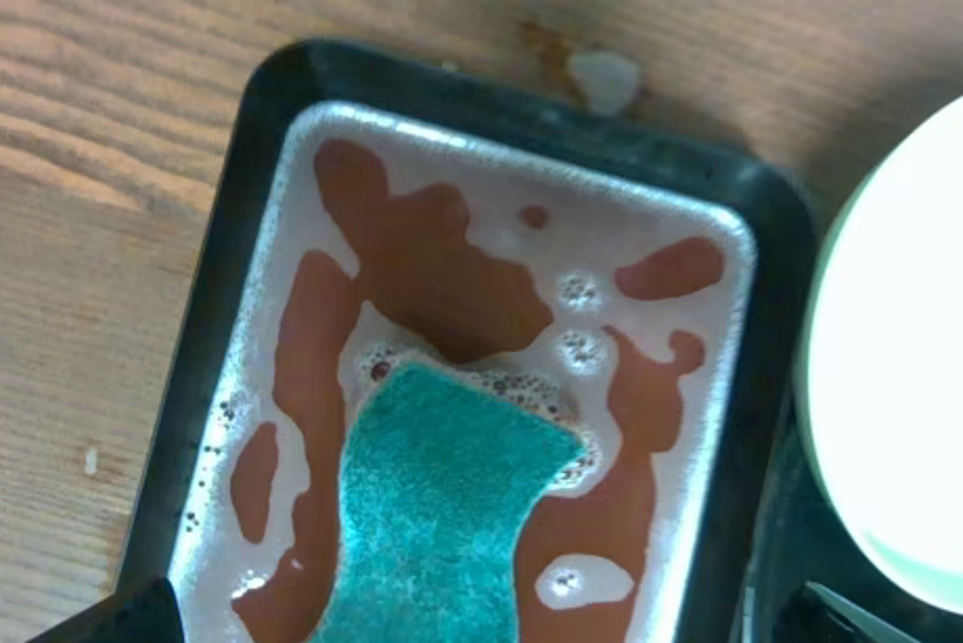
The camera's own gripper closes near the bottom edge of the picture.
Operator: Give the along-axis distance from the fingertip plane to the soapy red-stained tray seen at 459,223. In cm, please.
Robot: 17.3
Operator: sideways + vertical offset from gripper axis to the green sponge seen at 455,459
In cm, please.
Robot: left by 0.8 and down by 4.7
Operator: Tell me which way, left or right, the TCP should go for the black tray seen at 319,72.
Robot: left
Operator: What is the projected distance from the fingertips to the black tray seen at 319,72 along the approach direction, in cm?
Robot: 18.1
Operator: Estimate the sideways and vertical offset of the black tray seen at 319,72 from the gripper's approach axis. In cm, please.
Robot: left by 5.5 and up by 6.4
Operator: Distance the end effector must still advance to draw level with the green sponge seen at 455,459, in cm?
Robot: 11.4
